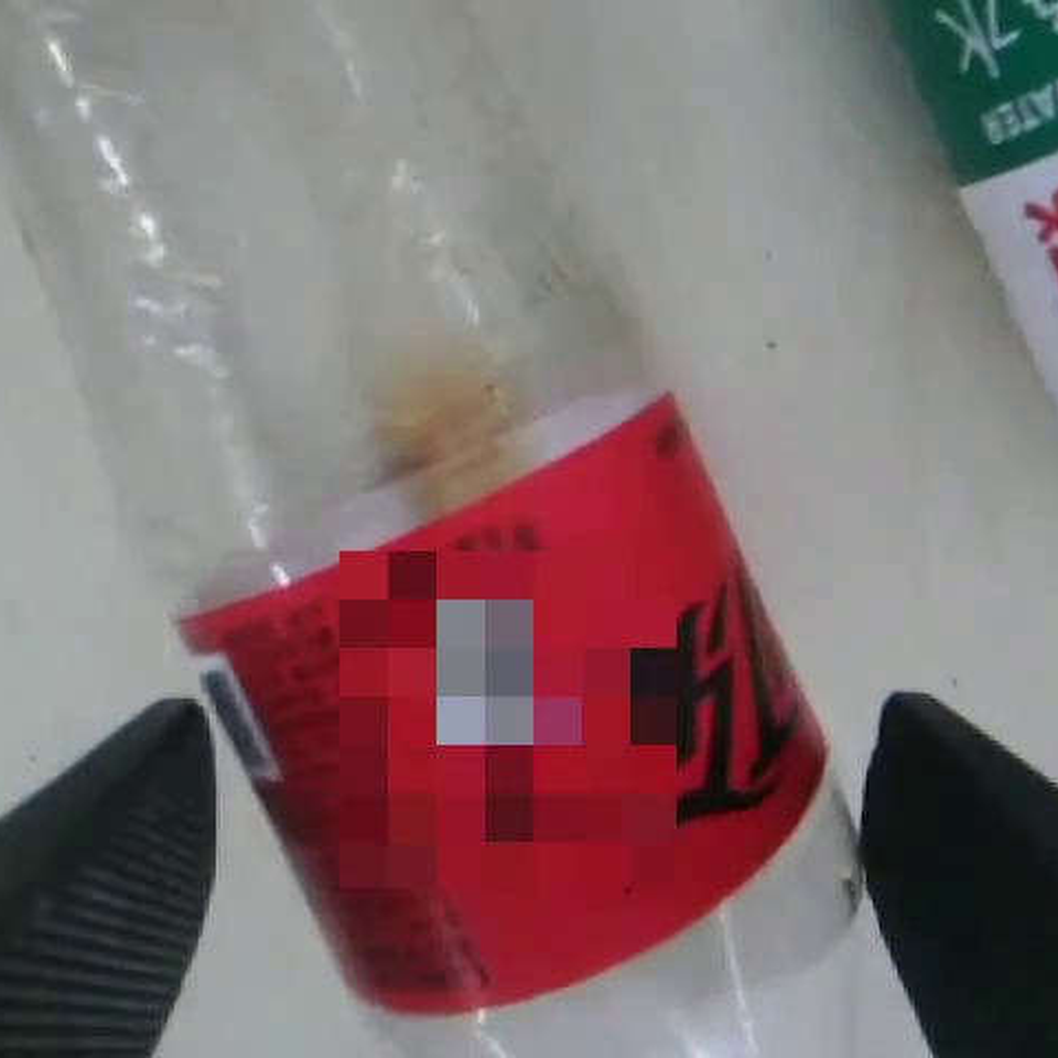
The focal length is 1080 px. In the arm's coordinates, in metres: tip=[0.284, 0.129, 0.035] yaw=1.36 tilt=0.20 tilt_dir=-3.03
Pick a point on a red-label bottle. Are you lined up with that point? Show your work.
Red-label bottle: at (510, 770)
Spot straight below the gripper: (542, 772)
Offset right in the image ≈ -0.003 m
Offset up in the image ≈ 0.009 m
Image right, in the arm's axes = (cos(yaw), sin(yaw)) = (cos(1.36), sin(1.36)) = (0.209, 0.978)
Image up, in the arm's axes = (-sin(yaw), cos(yaw)) = (-0.978, 0.209)
Move = offset right × image right + offset up × image up = -0.003 × (0.209, 0.978) + 0.009 × (-0.978, 0.209) = (-0.009, -0.001) m
Goal = tip + move = (0.284, 0.129) + (-0.009, -0.001) = (0.275, 0.128) m
Length of the move = √((-0.009)² + (-0.001)²) = 0.009 m
Lined up (within 0.02 m)? 0.009 < 0.02, so yes
